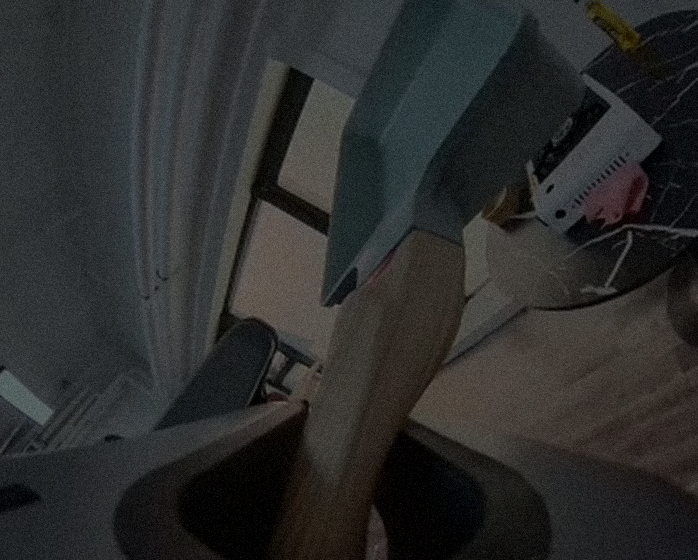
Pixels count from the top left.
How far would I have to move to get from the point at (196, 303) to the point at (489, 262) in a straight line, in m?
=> 2.64
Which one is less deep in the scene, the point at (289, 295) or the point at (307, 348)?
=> point at (289, 295)
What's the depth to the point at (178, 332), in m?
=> 2.85
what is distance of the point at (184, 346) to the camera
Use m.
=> 3.32
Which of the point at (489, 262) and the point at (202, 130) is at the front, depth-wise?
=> point at (489, 262)
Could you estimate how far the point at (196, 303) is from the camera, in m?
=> 2.74
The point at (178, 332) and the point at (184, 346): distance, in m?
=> 0.56
